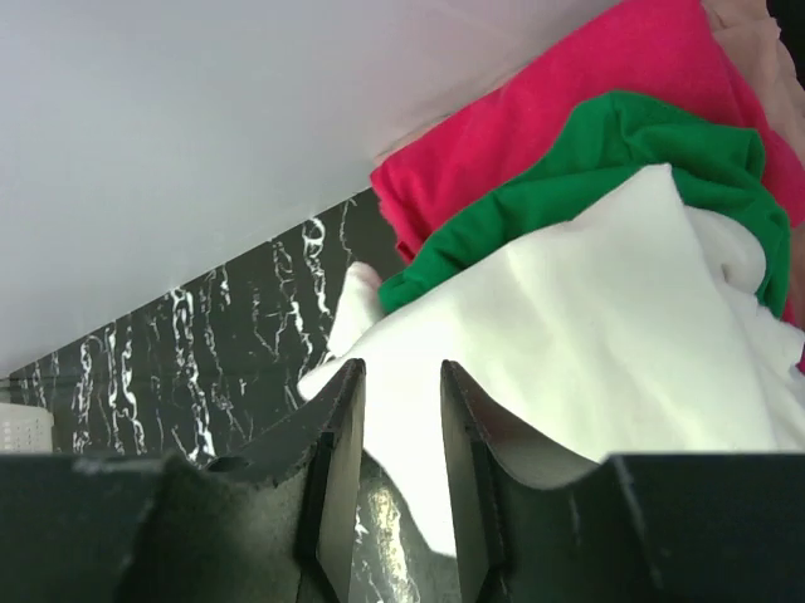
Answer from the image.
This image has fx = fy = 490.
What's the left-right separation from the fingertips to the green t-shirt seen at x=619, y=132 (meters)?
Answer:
right: 0.095 m
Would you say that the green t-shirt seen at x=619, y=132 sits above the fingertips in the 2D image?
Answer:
yes
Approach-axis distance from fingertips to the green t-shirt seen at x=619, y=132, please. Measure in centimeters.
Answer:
11.5 cm
